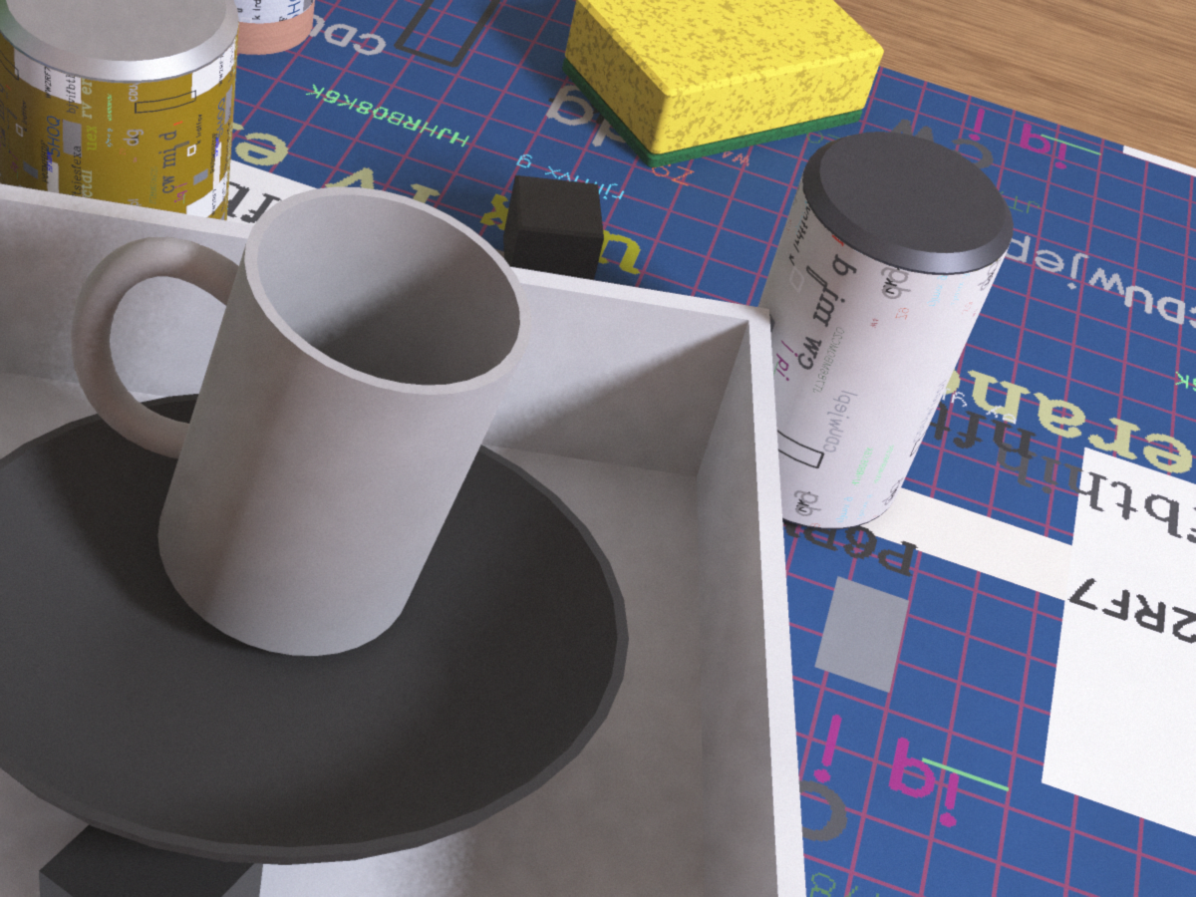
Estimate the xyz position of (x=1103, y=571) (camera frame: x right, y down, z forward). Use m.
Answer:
(0.174, 0.042, 0.636)

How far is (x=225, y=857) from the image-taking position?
406 mm

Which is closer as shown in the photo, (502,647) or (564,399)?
(502,647)

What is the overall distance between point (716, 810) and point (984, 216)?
7.64 inches

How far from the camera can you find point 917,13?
2292 mm

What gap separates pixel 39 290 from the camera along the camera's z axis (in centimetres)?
57.4

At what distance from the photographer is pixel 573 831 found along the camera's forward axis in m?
0.519

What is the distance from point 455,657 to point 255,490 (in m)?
0.086

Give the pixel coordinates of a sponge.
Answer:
[719,71]

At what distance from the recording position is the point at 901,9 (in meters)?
2.291

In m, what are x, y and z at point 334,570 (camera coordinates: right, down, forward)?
(-0.067, 0.031, 0.471)

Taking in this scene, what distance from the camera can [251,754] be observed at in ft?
1.541

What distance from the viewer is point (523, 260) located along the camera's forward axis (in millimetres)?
667

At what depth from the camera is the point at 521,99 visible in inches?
30.07

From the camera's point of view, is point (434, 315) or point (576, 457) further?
point (576, 457)

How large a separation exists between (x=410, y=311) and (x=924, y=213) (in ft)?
0.528

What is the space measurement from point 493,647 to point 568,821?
0.055m

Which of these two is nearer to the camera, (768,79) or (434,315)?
(434,315)
